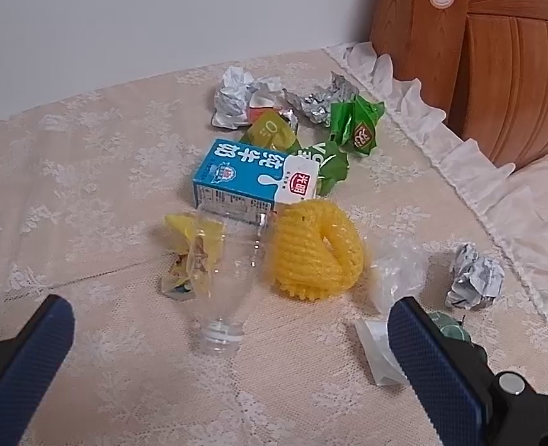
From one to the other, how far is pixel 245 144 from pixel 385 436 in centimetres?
29.0

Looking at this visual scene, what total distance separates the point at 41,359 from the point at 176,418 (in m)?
0.20

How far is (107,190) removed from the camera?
0.37 metres

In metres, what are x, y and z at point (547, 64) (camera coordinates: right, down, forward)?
(0.637, -0.341, 0.669)

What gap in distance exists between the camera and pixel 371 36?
0.58m

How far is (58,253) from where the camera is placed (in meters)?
0.32

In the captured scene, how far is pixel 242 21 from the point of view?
500 millimetres

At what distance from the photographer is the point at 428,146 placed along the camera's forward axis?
18.00 inches

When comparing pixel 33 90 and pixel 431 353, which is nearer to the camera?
pixel 431 353

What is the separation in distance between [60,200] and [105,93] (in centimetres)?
19.3

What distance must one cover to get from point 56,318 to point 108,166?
0.34m

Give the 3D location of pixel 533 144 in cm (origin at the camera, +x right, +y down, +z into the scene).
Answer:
(70.8, -19.4, 86.4)

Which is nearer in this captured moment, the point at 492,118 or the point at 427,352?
the point at 427,352

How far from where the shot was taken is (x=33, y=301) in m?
0.29

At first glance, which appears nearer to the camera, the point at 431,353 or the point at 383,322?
the point at 431,353

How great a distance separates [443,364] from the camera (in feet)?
0.27

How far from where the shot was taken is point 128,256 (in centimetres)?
32.9

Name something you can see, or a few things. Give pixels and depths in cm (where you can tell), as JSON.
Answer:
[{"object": "yellow foam net", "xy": [313, 254]}, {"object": "blue milk carton", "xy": [247, 181], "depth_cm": 34.2}, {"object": "clear plastic bottle", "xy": [232, 279]}, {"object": "lace-covered table", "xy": [125, 418]}]
